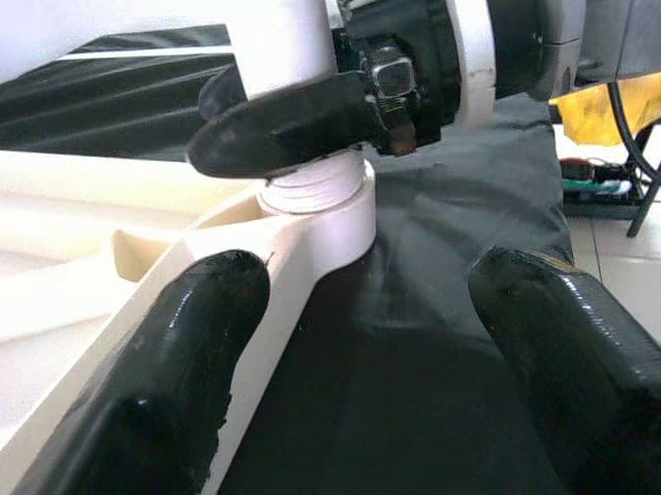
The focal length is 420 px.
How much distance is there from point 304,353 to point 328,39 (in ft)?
0.399

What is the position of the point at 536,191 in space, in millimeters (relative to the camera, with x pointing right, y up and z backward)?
(117, 33, -241)

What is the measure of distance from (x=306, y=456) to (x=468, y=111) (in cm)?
13.0

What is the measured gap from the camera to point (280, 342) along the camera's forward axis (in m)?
0.172

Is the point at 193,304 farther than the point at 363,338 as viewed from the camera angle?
No

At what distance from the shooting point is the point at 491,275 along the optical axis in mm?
92

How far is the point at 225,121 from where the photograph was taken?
0.142m

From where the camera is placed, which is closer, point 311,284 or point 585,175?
point 311,284

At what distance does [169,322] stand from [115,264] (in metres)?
0.139

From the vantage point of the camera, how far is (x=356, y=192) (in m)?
0.189

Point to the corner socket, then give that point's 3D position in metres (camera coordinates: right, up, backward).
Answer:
[319,207], at (-0.006, 0.018, -0.181)

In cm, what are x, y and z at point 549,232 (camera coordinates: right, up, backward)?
(11.0, 0.9, -21.3)

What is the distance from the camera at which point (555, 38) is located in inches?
5.03

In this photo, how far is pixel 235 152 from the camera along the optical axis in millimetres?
144

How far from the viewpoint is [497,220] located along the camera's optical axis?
0.746ft

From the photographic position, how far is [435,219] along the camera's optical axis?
0.774ft

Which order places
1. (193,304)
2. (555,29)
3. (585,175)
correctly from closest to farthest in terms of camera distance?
(193,304)
(555,29)
(585,175)

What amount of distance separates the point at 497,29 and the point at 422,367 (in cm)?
12.1
